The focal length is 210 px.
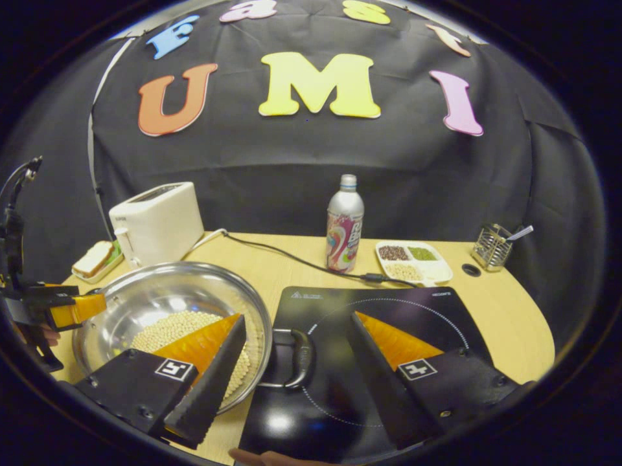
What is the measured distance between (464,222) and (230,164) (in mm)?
836

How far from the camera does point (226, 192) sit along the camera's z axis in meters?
0.586

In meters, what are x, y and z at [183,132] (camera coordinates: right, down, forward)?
(-0.392, -0.366, 0.485)

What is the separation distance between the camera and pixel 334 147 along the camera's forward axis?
547 millimetres

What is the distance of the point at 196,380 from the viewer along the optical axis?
56 millimetres

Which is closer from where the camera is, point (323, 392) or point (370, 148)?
point (323, 392)

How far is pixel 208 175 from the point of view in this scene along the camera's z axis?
559 mm

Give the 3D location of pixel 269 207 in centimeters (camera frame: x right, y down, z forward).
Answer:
(-12.5, -8.8, 61.5)

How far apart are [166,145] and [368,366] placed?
756 millimetres

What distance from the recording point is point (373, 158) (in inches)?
21.85

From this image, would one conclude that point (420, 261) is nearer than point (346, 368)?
No

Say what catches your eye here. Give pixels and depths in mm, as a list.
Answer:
- pan (170, 297): 261 mm
- induction cooktop (390, 311): 246 mm

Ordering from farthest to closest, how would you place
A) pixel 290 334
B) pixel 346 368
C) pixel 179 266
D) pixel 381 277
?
pixel 381 277
pixel 179 266
pixel 290 334
pixel 346 368

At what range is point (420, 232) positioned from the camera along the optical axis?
64.9cm

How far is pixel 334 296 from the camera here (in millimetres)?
275

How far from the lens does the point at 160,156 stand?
1.644 feet

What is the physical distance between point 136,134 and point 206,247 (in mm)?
549

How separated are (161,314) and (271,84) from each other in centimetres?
70.3
